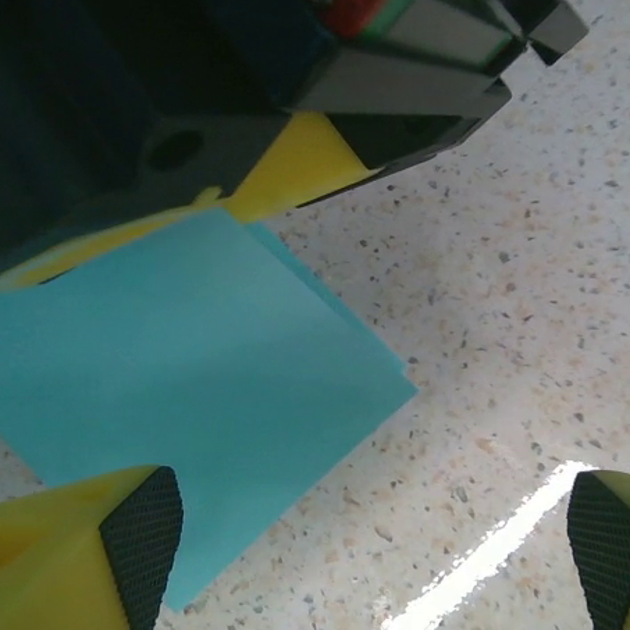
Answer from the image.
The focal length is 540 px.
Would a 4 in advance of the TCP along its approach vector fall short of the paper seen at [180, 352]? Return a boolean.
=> false
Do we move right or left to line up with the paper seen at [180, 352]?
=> left
